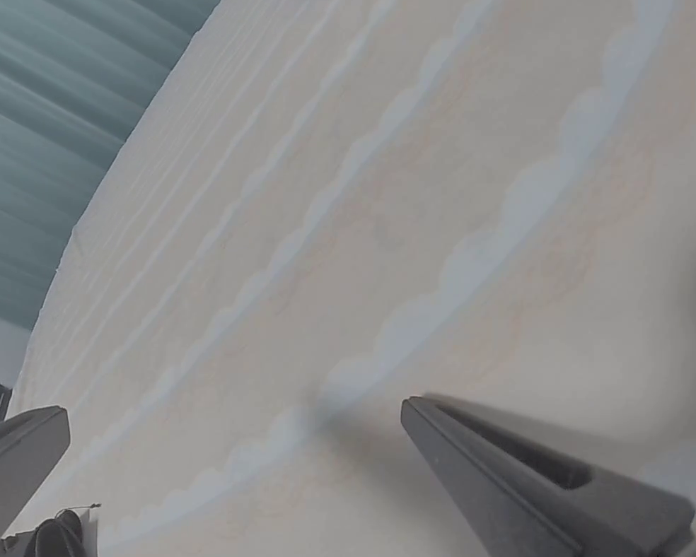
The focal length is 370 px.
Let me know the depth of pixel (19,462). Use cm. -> 5.5 cm
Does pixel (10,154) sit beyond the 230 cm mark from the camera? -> no
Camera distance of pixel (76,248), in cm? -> 83.3 cm
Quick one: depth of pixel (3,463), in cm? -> 4.9 cm
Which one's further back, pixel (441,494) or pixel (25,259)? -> pixel (25,259)
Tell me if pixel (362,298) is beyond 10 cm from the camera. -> yes
